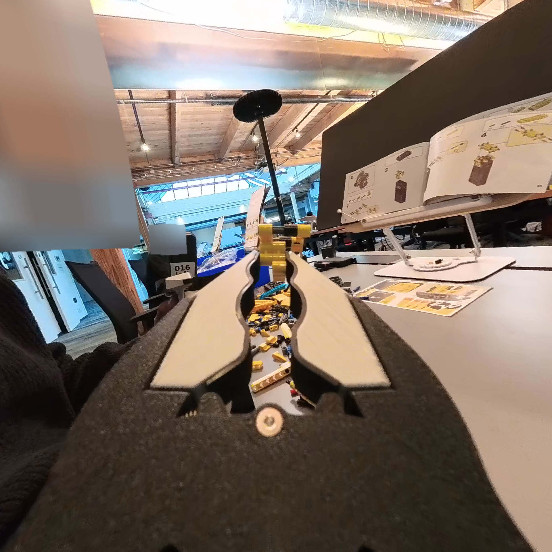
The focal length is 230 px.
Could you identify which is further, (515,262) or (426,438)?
(515,262)

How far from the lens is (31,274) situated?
4006 mm

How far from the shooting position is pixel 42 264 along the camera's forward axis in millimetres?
4185

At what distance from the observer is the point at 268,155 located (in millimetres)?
1936

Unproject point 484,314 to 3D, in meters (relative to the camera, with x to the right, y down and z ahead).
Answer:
(0.263, 0.049, 0.292)

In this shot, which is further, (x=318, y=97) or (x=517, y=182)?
(x=318, y=97)

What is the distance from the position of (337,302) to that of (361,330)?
1.6 centimetres

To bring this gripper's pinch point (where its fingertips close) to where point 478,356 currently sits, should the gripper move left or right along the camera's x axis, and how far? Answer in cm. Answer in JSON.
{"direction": "right", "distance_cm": 19.6}

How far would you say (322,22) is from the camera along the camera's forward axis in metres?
2.117

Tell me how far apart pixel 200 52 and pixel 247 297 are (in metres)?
3.024

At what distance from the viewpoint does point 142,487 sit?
1.68 inches

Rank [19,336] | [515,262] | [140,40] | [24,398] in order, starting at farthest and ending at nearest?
1. [140,40]
2. [515,262]
3. [19,336]
4. [24,398]

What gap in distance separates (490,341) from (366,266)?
0.468 m

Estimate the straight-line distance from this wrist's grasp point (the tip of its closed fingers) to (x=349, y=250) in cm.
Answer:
335.2

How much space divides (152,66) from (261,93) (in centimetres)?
118.2

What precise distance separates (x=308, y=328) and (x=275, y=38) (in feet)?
11.159

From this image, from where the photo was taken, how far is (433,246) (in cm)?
302.8

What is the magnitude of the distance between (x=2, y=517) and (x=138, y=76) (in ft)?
9.655

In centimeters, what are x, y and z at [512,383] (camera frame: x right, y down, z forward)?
(19.1, 8.7, 18.7)

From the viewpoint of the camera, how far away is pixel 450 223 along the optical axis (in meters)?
1.933

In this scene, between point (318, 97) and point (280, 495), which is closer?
point (280, 495)

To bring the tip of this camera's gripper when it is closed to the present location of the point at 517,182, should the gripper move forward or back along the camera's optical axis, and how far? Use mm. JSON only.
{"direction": "forward", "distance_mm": 155}

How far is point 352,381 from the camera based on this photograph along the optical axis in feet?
0.213

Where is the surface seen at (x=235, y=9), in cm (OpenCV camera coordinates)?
(-31.8, -210.1, 182.3)

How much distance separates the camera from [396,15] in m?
2.334

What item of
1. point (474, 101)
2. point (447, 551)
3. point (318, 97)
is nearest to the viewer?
point (447, 551)

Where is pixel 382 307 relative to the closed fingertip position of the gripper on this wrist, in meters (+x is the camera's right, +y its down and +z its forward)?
(0.177, 0.067, 0.232)
